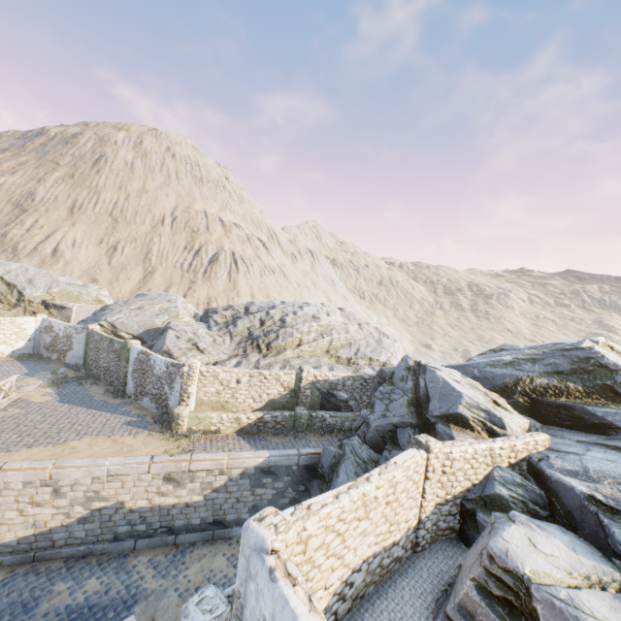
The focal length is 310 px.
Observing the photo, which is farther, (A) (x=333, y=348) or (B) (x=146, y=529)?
(A) (x=333, y=348)

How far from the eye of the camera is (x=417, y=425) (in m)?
12.7

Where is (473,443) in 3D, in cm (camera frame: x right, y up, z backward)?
(536, -440, -1024)

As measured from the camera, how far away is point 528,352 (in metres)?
17.7

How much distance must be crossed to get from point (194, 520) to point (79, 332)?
57.7 feet

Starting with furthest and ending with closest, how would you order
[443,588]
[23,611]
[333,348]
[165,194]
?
1. [165,194]
2. [333,348]
3. [23,611]
4. [443,588]

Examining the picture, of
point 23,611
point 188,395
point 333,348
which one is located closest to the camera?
point 23,611

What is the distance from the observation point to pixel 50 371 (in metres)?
21.2

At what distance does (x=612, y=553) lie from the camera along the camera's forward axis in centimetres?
725

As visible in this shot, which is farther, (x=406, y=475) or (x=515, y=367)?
(x=515, y=367)

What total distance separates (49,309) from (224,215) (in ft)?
172

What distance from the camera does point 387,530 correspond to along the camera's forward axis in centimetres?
797

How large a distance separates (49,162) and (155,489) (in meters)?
76.9

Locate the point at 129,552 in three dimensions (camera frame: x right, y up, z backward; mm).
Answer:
(-6830, -9137, -11719)

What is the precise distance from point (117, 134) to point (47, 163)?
65.6 feet

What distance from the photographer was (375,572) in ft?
25.5

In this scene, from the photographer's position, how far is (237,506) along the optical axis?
13.2 meters

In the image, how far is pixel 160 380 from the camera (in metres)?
16.4

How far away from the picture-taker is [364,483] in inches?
284

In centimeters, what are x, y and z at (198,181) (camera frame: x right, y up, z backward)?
(-2822, 3237, -7819)

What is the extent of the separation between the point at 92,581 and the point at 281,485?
7.04 m

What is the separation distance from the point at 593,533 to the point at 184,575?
12.7 m

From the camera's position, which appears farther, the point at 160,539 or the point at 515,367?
the point at 515,367
